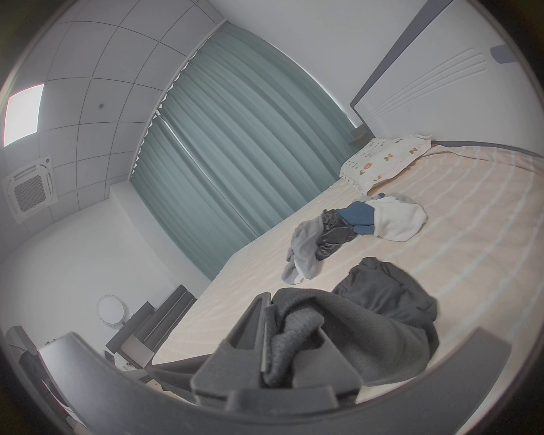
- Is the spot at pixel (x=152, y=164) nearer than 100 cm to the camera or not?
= Nope
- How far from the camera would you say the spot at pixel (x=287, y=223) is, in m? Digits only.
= 1.286
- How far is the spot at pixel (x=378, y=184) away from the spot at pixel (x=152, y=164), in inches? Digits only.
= 117.0
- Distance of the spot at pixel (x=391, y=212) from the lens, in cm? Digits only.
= 31.5
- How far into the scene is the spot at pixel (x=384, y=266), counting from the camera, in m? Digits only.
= 0.272
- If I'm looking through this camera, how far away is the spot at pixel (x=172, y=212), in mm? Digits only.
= 2245
